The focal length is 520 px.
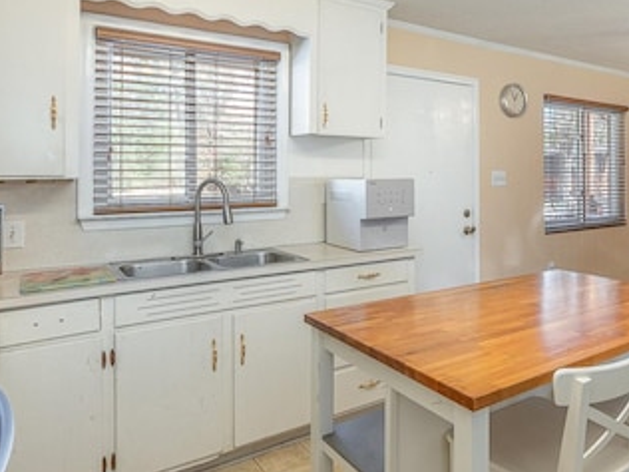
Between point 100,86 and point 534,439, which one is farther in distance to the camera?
point 100,86

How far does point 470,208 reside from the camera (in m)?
3.81

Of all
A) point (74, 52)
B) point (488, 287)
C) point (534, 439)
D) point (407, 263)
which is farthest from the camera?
point (407, 263)

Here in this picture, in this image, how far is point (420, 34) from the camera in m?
3.51

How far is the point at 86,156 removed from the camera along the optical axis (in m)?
2.78

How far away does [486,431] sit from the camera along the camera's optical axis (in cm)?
110

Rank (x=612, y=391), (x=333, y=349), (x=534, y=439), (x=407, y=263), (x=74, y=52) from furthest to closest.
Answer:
(x=407, y=263)
(x=74, y=52)
(x=333, y=349)
(x=534, y=439)
(x=612, y=391)

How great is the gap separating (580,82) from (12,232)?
4225 millimetres

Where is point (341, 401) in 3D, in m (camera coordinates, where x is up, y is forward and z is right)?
(-0.85, 2.82, 0.17)

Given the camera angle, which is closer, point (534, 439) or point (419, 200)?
point (534, 439)

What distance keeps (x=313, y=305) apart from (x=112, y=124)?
132cm

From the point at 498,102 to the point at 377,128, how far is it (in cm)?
139

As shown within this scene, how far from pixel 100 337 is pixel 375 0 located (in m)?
2.20

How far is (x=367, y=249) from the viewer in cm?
294

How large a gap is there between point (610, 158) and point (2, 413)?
4887 mm

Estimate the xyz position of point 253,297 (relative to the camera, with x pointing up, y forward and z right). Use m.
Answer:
(-0.28, 2.58, -0.25)

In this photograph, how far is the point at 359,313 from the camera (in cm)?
172

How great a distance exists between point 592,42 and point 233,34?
2.66 metres

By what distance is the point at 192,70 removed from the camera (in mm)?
2975

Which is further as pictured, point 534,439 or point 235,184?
point 235,184

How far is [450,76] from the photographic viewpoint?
11.9 ft

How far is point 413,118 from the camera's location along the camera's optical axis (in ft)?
11.6

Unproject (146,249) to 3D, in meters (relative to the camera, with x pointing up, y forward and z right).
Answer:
(-0.06, 2.94, -0.80)
